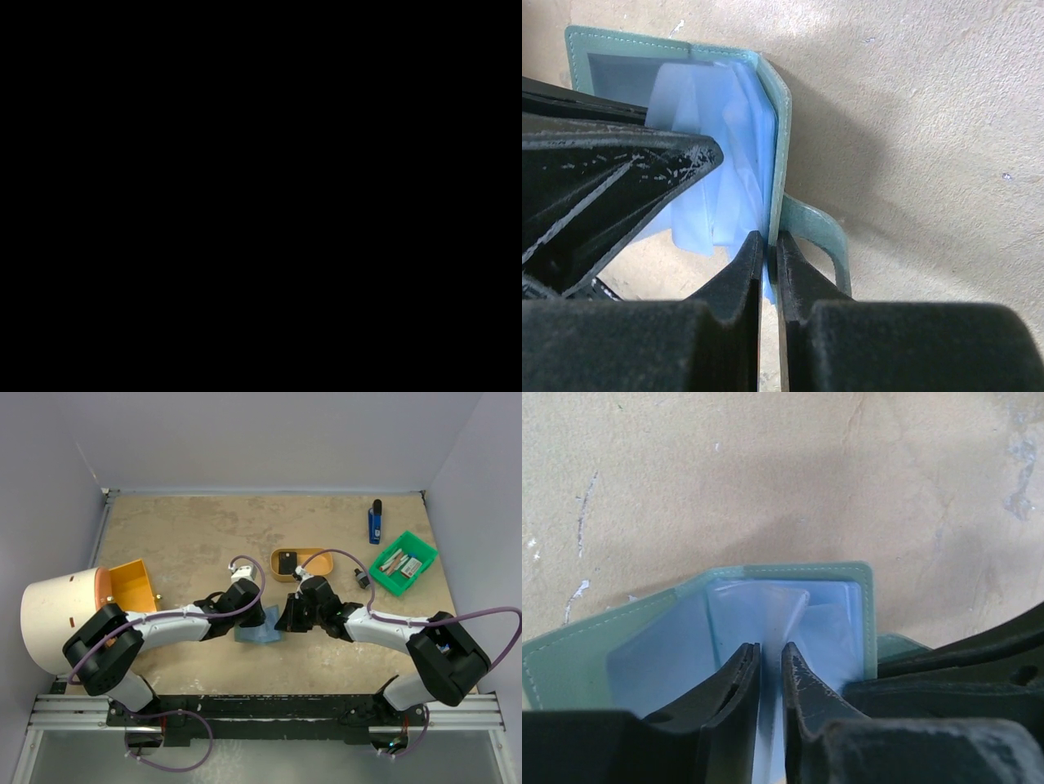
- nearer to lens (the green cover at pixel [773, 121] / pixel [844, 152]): green cover at pixel [773, 121]
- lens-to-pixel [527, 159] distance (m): 0.103
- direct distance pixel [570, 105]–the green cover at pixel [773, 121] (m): 0.071
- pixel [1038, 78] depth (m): 0.114
